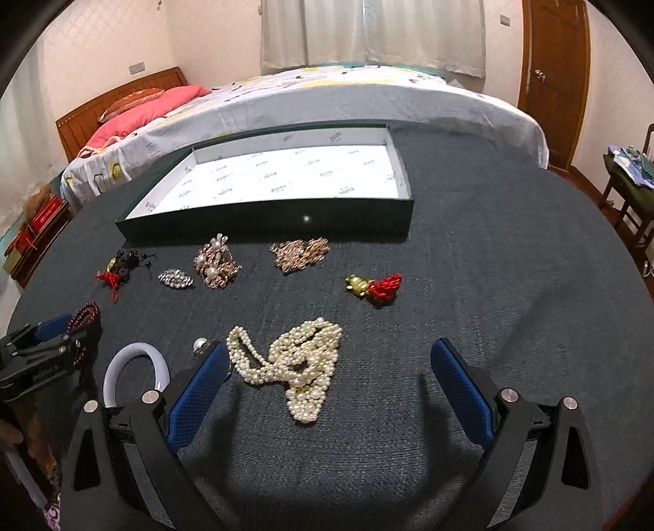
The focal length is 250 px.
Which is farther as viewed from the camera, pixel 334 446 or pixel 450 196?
pixel 450 196

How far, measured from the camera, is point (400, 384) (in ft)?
0.407

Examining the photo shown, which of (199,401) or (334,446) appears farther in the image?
(334,446)

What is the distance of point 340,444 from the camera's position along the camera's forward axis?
0.348 feet

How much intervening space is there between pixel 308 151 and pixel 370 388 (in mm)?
322

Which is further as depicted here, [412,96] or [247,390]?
[412,96]

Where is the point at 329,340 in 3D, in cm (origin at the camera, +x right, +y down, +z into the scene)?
(-0.1, 3.8, 13.9)

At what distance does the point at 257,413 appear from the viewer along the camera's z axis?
0.119 m

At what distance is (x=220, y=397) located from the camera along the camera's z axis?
0.125 m

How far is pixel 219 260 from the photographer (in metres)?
0.182

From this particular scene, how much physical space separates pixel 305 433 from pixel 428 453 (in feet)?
0.213

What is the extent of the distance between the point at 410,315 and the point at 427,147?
1.049 feet

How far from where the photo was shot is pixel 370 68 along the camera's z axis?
1199 millimetres

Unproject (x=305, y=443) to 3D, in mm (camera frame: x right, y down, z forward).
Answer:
(-13, 87, 107)

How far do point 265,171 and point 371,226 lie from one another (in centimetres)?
18.6

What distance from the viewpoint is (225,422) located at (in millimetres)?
115

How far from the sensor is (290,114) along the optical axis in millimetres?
499
